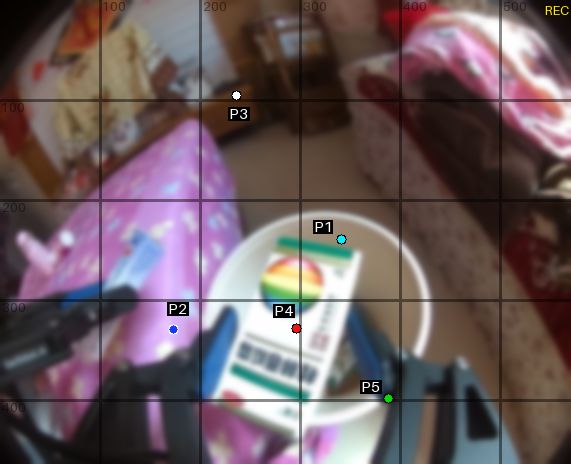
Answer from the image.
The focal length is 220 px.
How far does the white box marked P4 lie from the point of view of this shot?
0.101 m
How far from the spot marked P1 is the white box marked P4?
0.226 m
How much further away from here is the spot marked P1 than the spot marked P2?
0.142 m
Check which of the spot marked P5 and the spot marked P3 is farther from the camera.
the spot marked P3
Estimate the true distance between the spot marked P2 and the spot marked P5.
0.175 m
